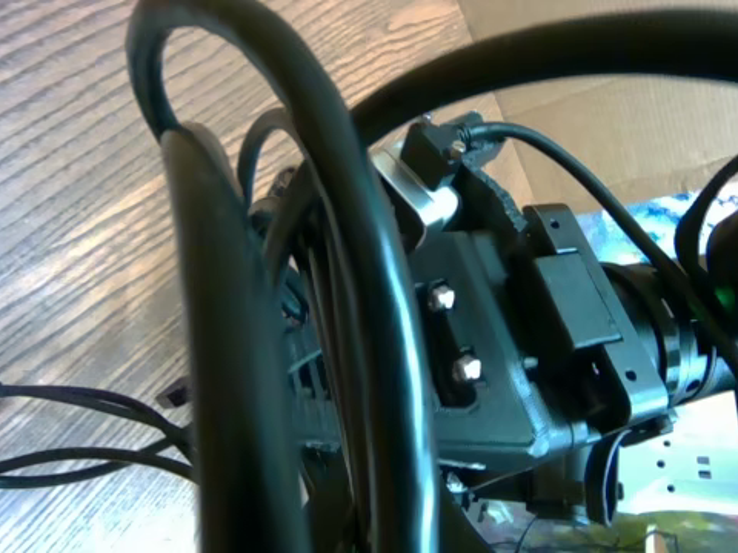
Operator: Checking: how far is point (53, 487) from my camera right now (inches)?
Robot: 9.6
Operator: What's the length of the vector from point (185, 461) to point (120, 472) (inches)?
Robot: 1.5
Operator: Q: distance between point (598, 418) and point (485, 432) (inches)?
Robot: 1.2
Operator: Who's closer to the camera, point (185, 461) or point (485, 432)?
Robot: point (485, 432)
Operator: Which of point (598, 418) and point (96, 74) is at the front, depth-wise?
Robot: point (598, 418)
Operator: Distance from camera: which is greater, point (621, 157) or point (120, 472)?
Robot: point (621, 157)
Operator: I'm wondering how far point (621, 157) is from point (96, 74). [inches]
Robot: 30.3
